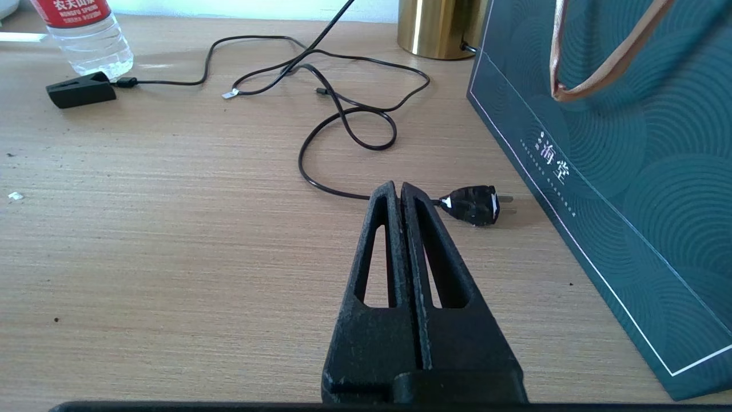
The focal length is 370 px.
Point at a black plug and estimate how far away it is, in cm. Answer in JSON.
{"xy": [474, 203], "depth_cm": 28.9}
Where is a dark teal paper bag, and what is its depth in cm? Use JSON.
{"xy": [629, 171], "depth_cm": 22.3}
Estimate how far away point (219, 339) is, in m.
0.23
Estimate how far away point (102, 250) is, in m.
0.28
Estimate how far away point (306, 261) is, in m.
0.27
